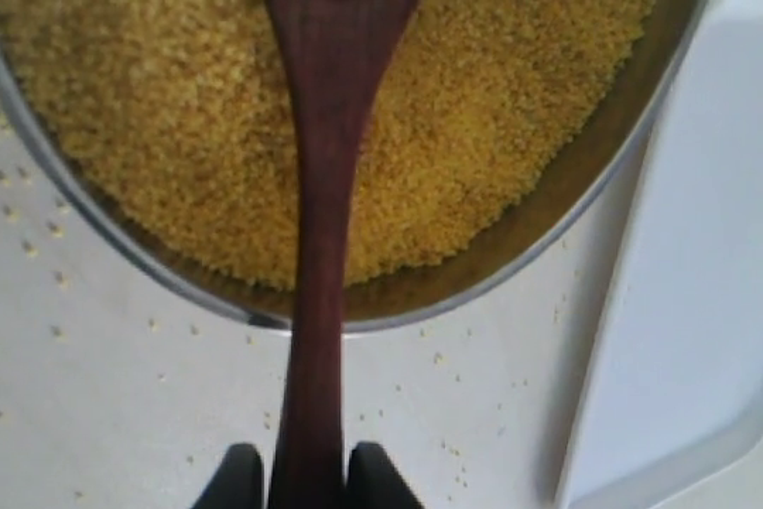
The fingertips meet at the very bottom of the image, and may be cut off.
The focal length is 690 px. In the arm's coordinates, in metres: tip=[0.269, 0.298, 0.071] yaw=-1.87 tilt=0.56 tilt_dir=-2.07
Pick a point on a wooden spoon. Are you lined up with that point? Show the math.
Wooden spoon: at (336, 43)
Spot straight below the gripper: (142, 313)
Error right in the image ≈ 0.014 m
Error up in the image ≈ 0.071 m
Image right, in the arm's axes = (cos(yaw), sin(yaw)) = (cos(-1.87), sin(-1.87)) = (-0.295, -0.956)
Image up, in the arm's axes = (-sin(yaw), cos(yaw)) = (0.956, -0.295)
Move = error right × image right + error up × image up = 0.014 × (-0.295, -0.956) + 0.071 × (0.956, -0.295) = (0.064, -0.034) m
Goal = tip + move = (0.269, 0.298) + (0.064, -0.034) = (0.333, 0.264) m
Distance to move = √(0.064² + (-0.034)²) = 0.072 m
Lined up (within 0.02 m)? 0.072 ≥ 0.02, so no
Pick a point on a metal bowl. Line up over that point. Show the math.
Metal bowl: at (410, 296)
Spot straight below the gripper: (142, 313)
Error right in the image ≈ 0.035 m
Error up in the image ≈ 0.023 m
Image right, in the arm's axes = (cos(yaw), sin(yaw)) = (cos(-1.87), sin(-1.87)) = (-0.295, -0.956)
Image up, in the arm's axes = (-sin(yaw), cos(yaw)) = (0.956, -0.295)
Move = error right × image right + error up × image up = 0.035 × (-0.295, -0.956) + 0.023 × (0.956, -0.295) = (0.012, -0.040) m
Goal = tip + move = (0.269, 0.298) + (0.012, -0.040) = (0.281, 0.258) m
Distance to move = √(0.012² + (-0.040)²) = 0.042 m
Lined up to begin with (within 0.02 m)? 0.042 ≥ 0.02, so no
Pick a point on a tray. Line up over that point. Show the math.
Tray: at (670, 410)
Spot straight below the gripper: (142, 313)
Error right in the image ≈ 0.272 m
Error up in the image ≈ -0.120 m
Image right, in the arm's axes = (cos(yaw), sin(yaw)) = (cos(-1.87), sin(-1.87)) = (-0.295, -0.956)
Image up, in the arm's axes = (-sin(yaw), cos(yaw)) = (0.956, -0.295)
Move = error right × image right + error up × image up = 0.272 × (-0.295, -0.956) + (-0.120) × (0.956, -0.295) = (-0.195, -0.225) m
Goal = tip + move = (0.269, 0.298) + (-0.195, -0.225) = (0.074, 0.073) m
Distance to move = √((-0.195)² + (-0.225)²) = 0.298 m
Lined up to begin with (within 0.02 m)? 0.298 ≥ 0.02, so no
